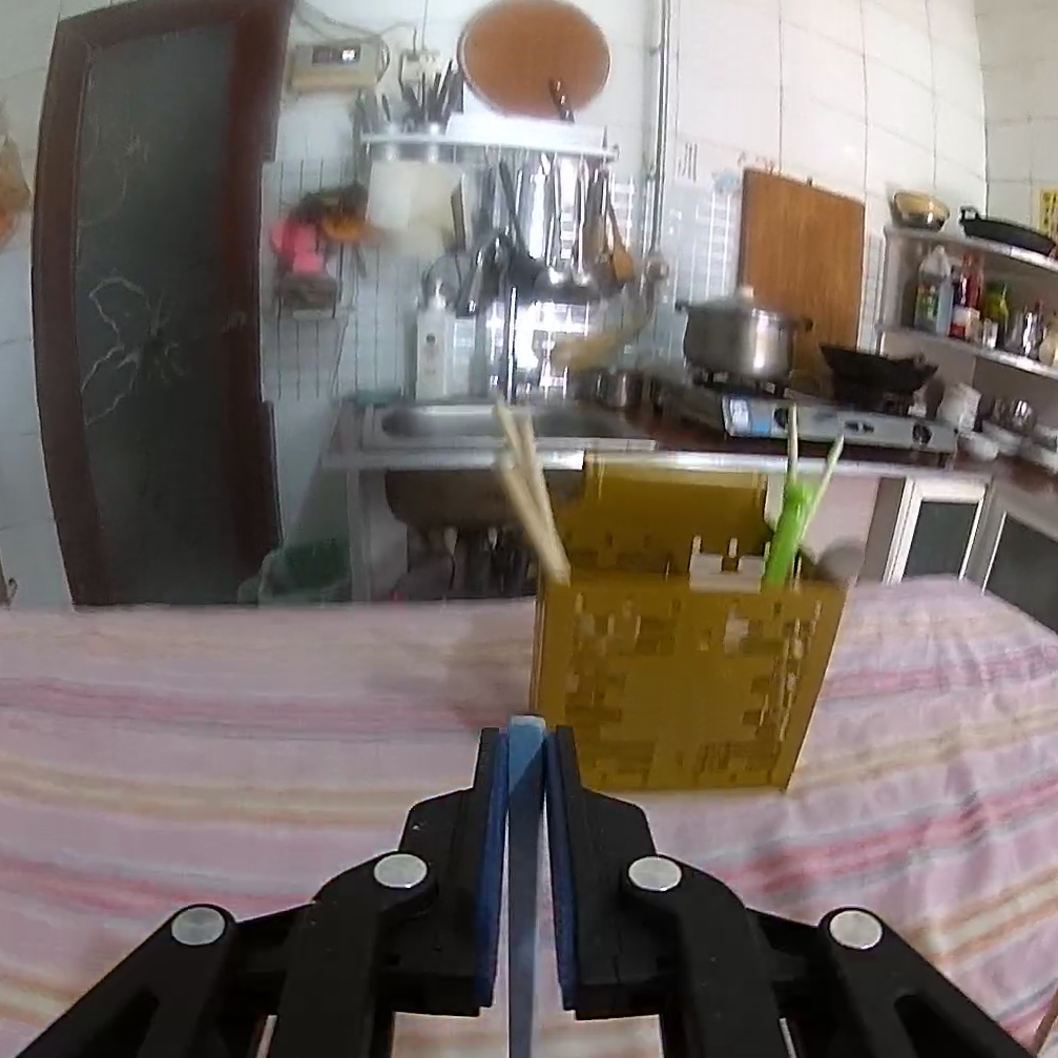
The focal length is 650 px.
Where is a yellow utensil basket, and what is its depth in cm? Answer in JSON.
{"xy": [684, 684], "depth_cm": 31.1}
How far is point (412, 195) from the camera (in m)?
1.175
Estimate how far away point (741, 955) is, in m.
0.060
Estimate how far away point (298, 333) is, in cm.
138.7
